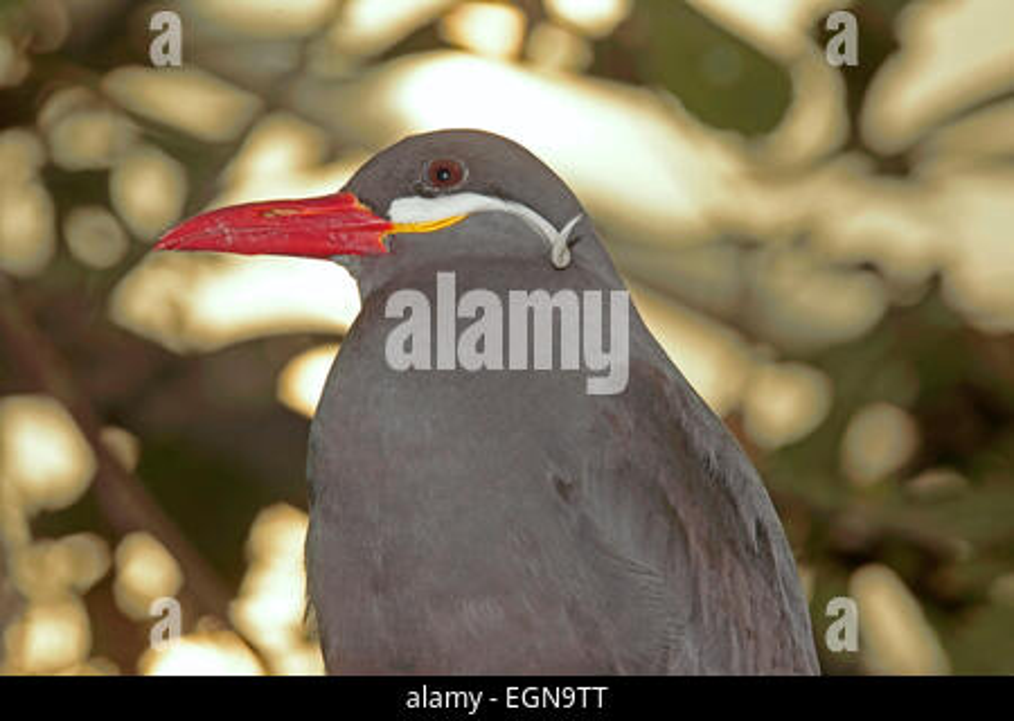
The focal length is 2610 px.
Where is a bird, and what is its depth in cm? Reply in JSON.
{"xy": [512, 440], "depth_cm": 50.2}
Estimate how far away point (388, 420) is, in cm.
50.2
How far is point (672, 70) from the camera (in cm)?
68.7
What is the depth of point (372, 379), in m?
0.507
